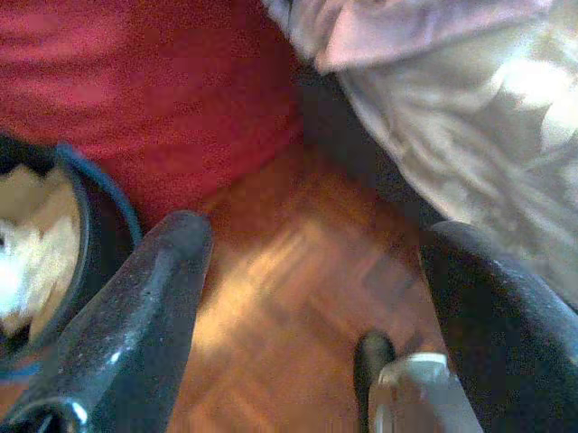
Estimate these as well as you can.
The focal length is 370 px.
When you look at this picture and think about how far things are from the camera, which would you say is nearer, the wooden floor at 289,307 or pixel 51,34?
Pixel 51,34 sits closer.
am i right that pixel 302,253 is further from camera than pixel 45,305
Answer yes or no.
yes
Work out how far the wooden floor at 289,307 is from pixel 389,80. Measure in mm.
They're about 439 mm apart.
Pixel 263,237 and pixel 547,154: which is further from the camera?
Pixel 263,237.
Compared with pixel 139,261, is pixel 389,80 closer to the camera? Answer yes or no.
no
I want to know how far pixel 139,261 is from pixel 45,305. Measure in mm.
approx 588 mm
